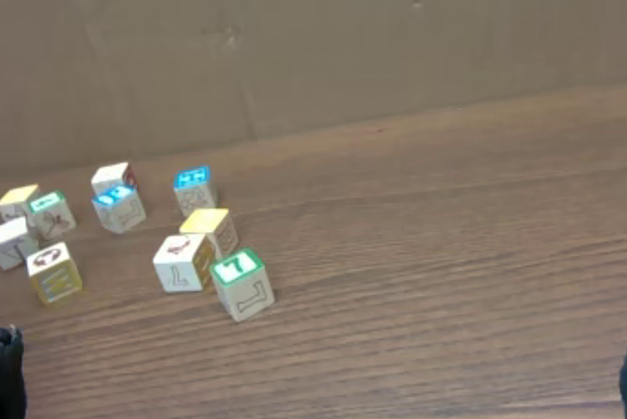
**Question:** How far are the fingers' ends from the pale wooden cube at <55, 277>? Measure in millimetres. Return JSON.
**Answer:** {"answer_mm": 415}

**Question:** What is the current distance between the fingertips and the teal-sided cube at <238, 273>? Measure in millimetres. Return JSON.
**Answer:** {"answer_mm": 300}

